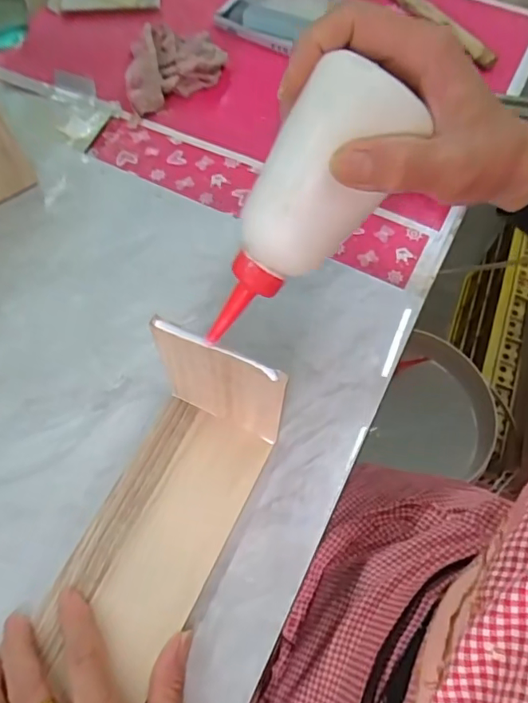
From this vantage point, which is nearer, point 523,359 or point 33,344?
point 33,344

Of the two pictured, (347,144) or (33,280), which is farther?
(33,280)

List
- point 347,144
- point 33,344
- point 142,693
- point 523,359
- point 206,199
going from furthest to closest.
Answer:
1. point 523,359
2. point 206,199
3. point 33,344
4. point 142,693
5. point 347,144

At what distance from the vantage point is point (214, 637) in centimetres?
33.7

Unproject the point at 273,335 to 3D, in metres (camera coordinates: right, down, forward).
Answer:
(0.008, -0.013, 0.440)

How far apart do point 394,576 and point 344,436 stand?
0.342ft

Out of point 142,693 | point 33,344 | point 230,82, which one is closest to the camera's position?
point 142,693

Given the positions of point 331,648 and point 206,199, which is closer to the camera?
point 331,648

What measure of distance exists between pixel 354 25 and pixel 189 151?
1.147ft

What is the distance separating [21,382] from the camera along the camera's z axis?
0.412m

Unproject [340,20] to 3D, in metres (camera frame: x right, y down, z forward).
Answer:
(0.034, -0.145, 0.233)

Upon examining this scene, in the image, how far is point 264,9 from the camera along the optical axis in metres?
0.649

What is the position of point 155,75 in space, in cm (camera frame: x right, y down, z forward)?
(-12.0, -30.4, 58.7)

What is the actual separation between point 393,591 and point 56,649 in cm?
22.2

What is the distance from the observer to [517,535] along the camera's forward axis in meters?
0.208

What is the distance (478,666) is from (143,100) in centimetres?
58.6

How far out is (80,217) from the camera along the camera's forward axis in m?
0.489

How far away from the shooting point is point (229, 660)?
33.4cm

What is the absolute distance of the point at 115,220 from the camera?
1.604 feet

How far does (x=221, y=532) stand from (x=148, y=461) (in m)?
0.073

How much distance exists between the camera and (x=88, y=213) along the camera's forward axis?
19.36 inches

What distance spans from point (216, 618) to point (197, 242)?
303mm

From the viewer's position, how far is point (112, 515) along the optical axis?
1.203ft
